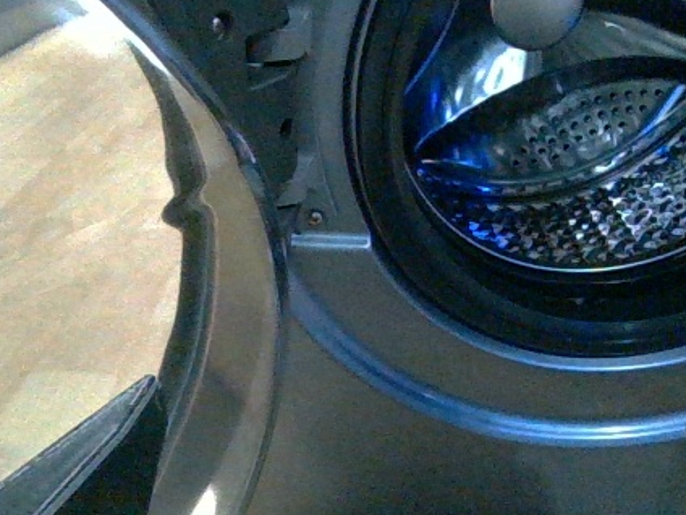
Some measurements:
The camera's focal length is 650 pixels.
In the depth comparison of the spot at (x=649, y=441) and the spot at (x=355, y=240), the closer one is the spot at (x=355, y=240).
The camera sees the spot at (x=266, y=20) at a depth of 12 inches.
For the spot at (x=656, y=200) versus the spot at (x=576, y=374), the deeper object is the spot at (x=656, y=200).
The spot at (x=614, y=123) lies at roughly 32 inches from the camera.
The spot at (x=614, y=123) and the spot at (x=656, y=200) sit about 7 inches from each other.
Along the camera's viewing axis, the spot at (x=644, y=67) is 32 inches out.
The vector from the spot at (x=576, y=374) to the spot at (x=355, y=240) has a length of 8 inches.
